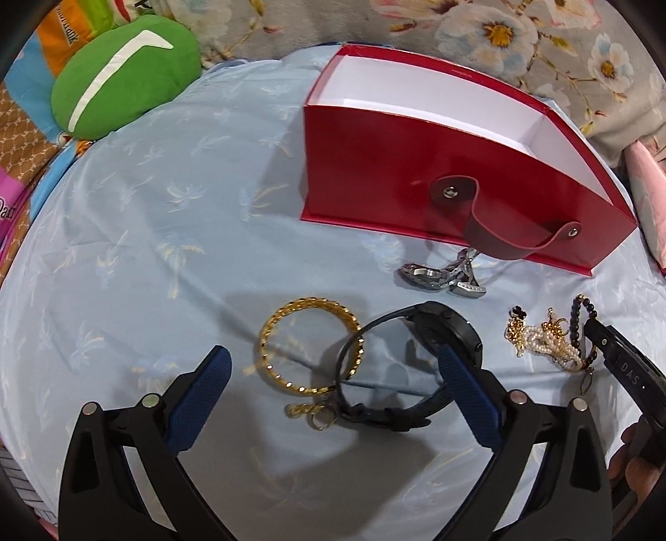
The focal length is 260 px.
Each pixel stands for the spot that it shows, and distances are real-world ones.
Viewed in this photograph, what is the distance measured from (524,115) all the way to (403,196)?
322 millimetres

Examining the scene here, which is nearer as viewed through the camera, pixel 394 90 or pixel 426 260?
pixel 426 260

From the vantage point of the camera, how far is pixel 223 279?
0.532ft

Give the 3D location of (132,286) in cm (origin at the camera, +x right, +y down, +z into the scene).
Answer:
(-15.7, 1.3, 15.5)

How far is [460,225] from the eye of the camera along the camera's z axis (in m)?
0.174

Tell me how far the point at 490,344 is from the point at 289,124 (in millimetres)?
304

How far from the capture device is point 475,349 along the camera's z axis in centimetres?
10.5

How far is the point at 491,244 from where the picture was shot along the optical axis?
0.431 ft

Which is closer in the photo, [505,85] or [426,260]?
[426,260]

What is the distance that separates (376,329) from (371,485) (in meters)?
0.095

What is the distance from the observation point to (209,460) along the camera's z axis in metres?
0.103

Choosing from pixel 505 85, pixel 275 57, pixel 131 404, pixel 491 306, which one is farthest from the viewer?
pixel 275 57

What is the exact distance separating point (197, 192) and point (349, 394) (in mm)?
209

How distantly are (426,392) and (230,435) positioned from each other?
11.5 cm

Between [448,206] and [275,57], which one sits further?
[275,57]

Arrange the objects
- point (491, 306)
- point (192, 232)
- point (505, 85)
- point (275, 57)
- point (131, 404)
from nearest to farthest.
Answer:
point (131, 404), point (491, 306), point (192, 232), point (505, 85), point (275, 57)

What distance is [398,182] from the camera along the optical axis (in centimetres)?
15.2

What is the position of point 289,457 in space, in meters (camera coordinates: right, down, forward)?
(-0.023, 0.102, 0.110)

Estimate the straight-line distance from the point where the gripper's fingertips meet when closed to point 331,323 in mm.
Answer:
20

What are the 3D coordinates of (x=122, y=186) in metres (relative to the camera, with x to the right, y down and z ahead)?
(-0.251, -0.100, 0.216)

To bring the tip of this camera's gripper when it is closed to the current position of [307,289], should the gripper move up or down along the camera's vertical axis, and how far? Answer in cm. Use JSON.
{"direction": "up", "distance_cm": 2.2}

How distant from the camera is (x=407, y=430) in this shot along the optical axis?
11.3cm

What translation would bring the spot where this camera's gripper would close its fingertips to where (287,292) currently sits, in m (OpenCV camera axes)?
(-0.028, -0.020, 0.029)

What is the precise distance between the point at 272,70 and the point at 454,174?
41.8cm

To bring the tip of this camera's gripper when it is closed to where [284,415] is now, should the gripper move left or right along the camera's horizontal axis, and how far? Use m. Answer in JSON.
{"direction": "left", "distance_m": 0.026}

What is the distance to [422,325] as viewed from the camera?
133 mm

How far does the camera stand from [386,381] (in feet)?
0.438
